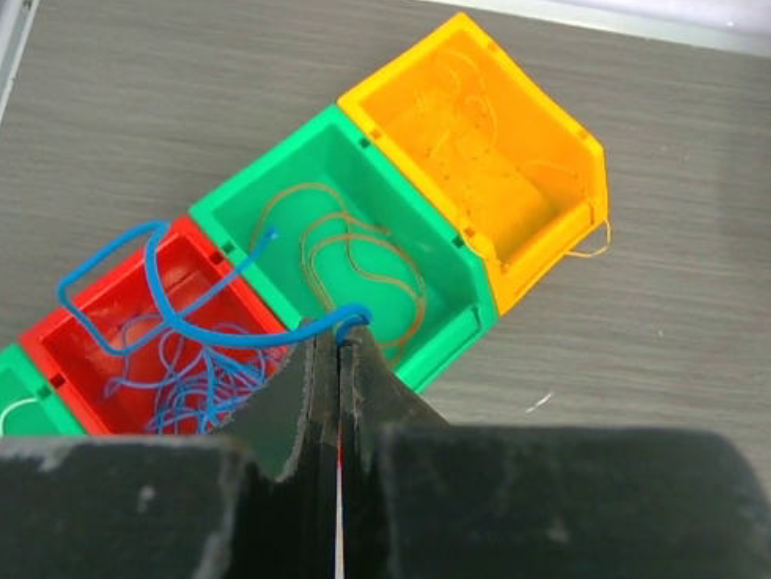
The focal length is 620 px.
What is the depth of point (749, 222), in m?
0.502
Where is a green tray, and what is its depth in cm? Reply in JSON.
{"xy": [326, 151], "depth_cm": 43.1}
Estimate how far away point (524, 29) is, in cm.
53.6
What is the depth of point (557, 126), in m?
0.422
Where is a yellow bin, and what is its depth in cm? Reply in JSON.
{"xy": [486, 147], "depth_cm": 47.8}
